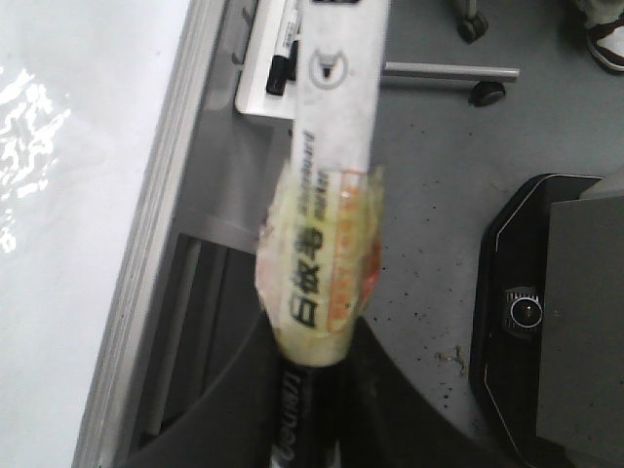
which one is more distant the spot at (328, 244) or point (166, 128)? Point (166, 128) lies farther out.
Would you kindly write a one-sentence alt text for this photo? A gripper with printed lettering on it hangs beside a shiny white surface, above a grey floor.
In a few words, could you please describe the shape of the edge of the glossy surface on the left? Long and straight
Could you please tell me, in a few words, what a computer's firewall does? Blocks unwanted network traffic
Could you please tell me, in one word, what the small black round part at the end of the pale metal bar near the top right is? Wheel
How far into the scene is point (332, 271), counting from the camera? Point (332, 271) sits about 9.2 centimeters away.
